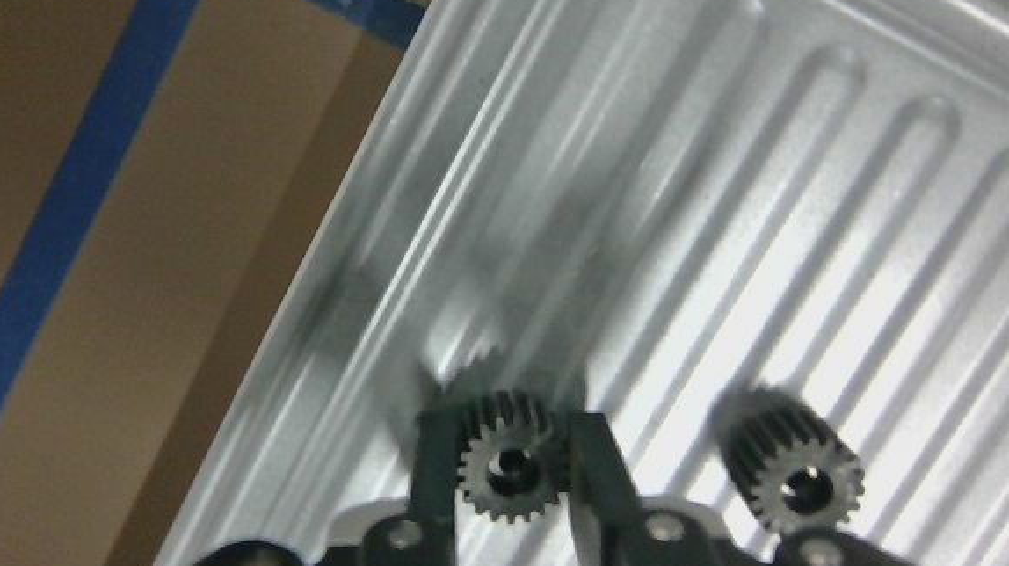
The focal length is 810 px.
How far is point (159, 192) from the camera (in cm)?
15.0
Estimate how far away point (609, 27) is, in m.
0.144
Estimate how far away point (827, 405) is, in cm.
15.6
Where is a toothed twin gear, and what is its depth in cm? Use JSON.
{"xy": [514, 459], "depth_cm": 15.2}
